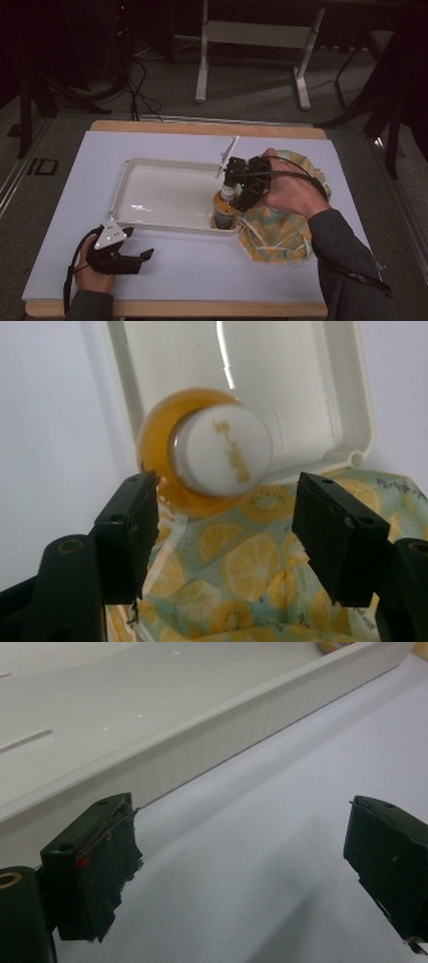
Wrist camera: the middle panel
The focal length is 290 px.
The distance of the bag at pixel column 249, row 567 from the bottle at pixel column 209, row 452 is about 9.1 cm.
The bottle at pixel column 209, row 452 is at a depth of 13.3 cm.
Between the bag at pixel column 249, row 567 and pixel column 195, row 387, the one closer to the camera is the bag at pixel column 249, row 567.
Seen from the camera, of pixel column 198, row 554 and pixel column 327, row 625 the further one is pixel column 327, row 625.
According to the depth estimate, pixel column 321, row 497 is 8.7 cm from the camera.
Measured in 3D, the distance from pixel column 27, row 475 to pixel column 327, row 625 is 29.0 cm.
